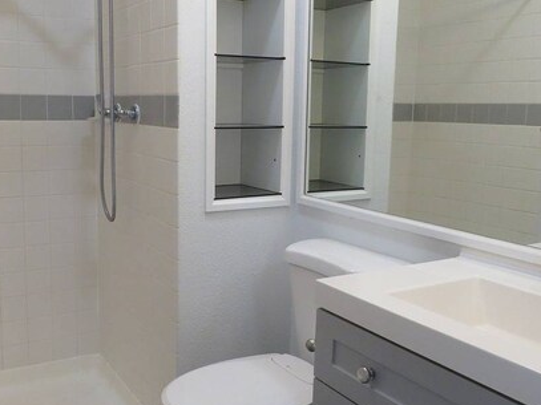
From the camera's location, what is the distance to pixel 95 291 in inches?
116

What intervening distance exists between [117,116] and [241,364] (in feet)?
3.86

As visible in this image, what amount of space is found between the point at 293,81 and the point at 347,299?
1.11 metres

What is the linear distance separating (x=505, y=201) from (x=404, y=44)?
618 mm

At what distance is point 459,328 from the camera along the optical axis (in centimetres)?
113

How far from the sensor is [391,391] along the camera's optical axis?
1.24 meters

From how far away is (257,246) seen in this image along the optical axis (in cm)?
222

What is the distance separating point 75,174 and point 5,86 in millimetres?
498

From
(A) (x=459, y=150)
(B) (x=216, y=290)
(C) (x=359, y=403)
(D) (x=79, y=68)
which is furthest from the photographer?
(D) (x=79, y=68)

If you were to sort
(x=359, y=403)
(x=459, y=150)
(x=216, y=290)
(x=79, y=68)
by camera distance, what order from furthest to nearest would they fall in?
1. (x=79, y=68)
2. (x=216, y=290)
3. (x=459, y=150)
4. (x=359, y=403)

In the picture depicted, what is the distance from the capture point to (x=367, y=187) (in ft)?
6.78

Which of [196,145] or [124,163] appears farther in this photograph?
[124,163]

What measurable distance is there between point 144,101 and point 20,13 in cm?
85

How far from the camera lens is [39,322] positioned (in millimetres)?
2836

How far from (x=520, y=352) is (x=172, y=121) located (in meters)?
1.36

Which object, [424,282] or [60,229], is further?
[60,229]

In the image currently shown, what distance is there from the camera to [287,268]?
2.31 meters

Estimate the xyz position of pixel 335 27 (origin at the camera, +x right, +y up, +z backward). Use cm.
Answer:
(23, 63, -216)

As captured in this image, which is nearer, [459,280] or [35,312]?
[459,280]

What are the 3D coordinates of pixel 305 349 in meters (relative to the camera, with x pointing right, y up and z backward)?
(0.11, -0.48, -1.97)

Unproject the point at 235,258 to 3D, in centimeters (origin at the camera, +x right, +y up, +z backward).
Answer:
(-13, -20, -218)

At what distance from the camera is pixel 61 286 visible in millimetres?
2868

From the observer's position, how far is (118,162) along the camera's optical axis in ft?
8.37
